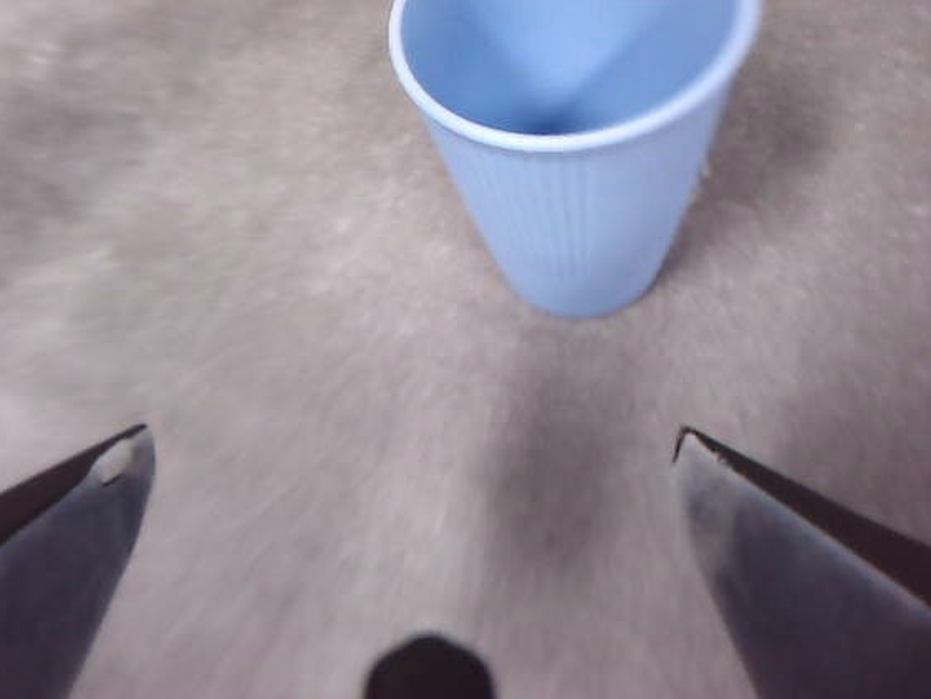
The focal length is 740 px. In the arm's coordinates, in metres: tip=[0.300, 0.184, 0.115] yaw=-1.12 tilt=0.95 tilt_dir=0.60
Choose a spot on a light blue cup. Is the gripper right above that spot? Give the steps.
Light blue cup: pixel (572, 42)
Going straight down, the gripper lands at: (480, 573)
Error right in the image ≈ 0.039 m
Error up in the image ≈ 0.127 m
Image right, in the arm's axes = (cos(yaw), sin(yaw)) = (cos(-1.12), sin(-1.12)) = (0.436, -0.900)
Image up, in the arm's axes = (-sin(yaw), cos(yaw)) = (0.900, 0.436)
Move = error right × image right + error up × image up = 0.039 × (0.436, -0.900) + 0.127 × (0.900, 0.436) = (0.131, 0.020) m
Goal = tip + move = (0.300, 0.184) + (0.131, 0.020) = (0.431, 0.204) m
Length of the move = √(0.131² + 0.020²) = 0.133 m
Lined up (within 0.02 m)? 0.133 ≥ 0.02, so no
